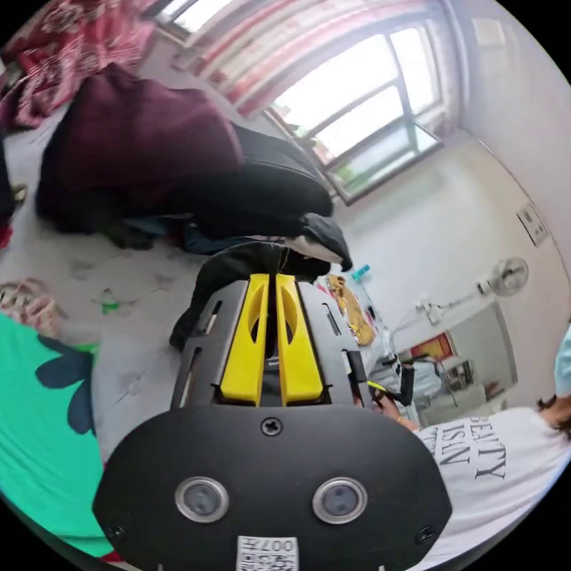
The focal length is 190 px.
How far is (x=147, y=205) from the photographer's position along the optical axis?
0.961 ft

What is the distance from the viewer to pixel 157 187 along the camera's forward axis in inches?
10.55

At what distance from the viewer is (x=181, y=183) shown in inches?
11.06

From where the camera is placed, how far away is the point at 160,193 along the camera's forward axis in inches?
11.04

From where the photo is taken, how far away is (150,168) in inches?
9.18

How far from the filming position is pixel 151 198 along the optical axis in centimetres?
28.1
